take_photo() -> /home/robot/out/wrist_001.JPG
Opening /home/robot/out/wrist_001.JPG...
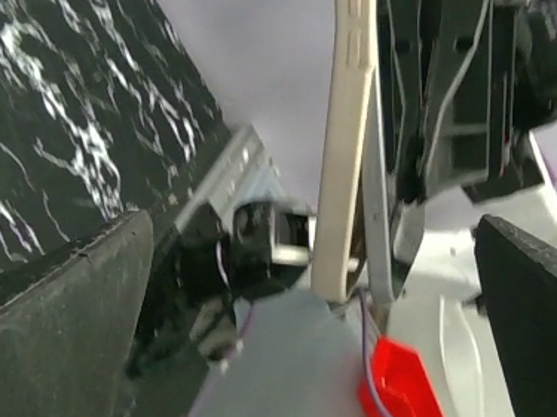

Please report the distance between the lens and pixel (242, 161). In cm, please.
Its depth is about 81.1 cm.
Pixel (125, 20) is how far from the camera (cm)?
Approximately 65.9 cm.
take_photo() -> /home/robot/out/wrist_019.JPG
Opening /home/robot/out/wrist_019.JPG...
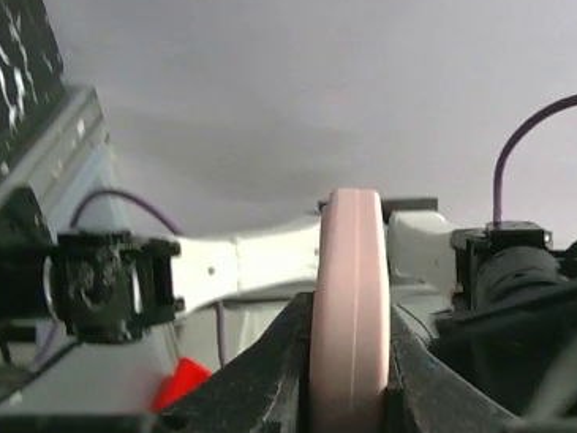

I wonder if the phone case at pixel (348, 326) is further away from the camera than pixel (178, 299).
No.
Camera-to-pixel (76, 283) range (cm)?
Depth: 46.0 cm.
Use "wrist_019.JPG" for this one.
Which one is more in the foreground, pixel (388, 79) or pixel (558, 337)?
Pixel (558, 337).
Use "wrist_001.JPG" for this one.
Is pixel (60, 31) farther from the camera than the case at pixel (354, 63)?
Yes.
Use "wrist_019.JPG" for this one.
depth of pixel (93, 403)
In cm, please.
That's 70.6 cm.
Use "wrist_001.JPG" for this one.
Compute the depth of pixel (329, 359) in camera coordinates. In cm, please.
It's about 86.3 cm away.
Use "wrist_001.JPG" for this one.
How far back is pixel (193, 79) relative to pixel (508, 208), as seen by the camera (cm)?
Roughly 30.3 cm farther from the camera.
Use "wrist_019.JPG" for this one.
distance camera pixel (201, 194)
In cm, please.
80.7 cm from the camera.
